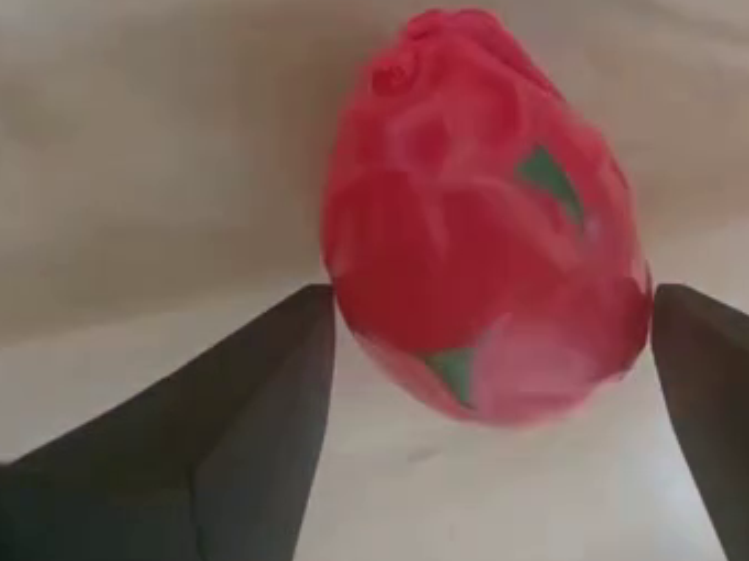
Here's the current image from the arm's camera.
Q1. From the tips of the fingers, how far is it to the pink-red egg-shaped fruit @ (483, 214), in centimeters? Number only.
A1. 2.1

